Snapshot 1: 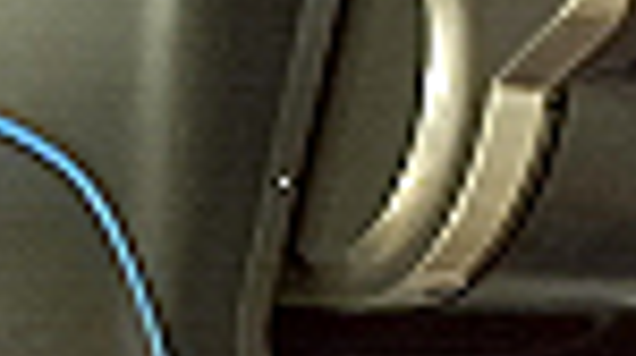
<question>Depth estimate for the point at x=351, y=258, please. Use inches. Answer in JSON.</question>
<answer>{"answer_in": 8.2}</answer>
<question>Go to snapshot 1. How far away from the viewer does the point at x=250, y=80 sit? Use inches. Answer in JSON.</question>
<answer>{"answer_in": 9.0}</answer>
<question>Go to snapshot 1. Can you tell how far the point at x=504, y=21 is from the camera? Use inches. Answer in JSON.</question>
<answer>{"answer_in": 7.3}</answer>
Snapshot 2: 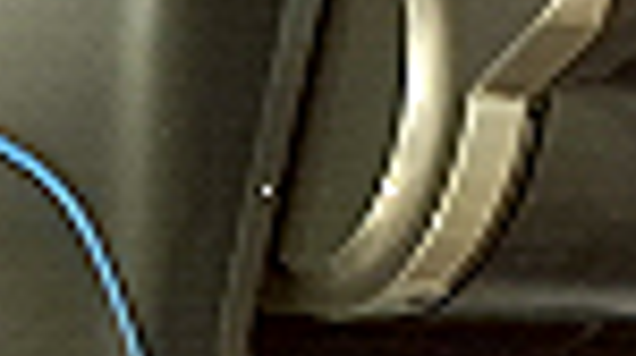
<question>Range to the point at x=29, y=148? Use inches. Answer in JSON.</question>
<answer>{"answer_in": 8.5}</answer>
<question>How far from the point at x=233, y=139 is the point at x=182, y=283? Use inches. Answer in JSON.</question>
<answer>{"answer_in": 1.9}</answer>
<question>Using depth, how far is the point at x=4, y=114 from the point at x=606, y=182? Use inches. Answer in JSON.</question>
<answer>{"answer_in": 6.4}</answer>
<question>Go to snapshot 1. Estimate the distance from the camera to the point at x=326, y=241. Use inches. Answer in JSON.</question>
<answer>{"answer_in": 8.7}</answer>
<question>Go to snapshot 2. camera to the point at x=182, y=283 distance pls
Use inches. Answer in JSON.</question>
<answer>{"answer_in": 9.2}</answer>
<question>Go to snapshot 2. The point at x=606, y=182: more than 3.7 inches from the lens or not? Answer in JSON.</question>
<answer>{"answer": true}</answer>
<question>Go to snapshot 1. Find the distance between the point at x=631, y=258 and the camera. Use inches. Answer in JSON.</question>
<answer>{"answer_in": 8.7}</answer>
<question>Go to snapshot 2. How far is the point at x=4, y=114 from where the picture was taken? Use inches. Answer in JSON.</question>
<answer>{"answer_in": 8.3}</answer>
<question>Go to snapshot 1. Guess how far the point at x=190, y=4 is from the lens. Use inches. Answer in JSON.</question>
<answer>{"answer_in": 9.1}</answer>
